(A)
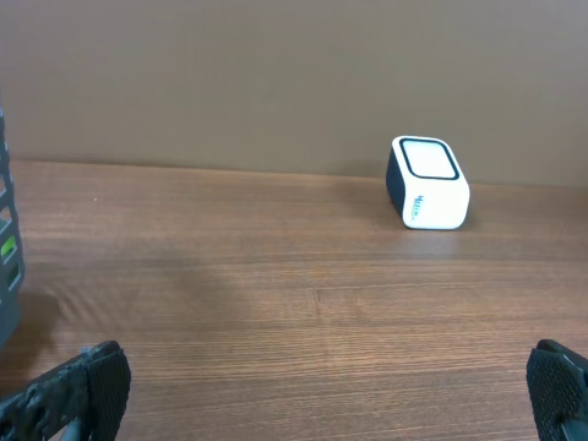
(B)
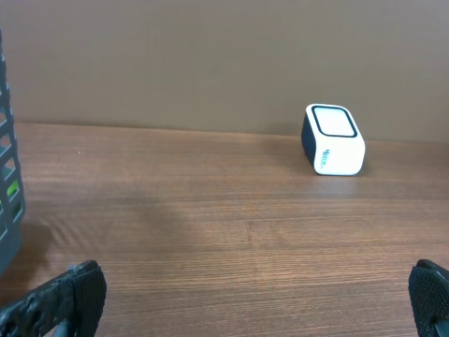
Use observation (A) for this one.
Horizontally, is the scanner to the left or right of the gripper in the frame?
Right
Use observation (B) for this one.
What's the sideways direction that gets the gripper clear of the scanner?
Left
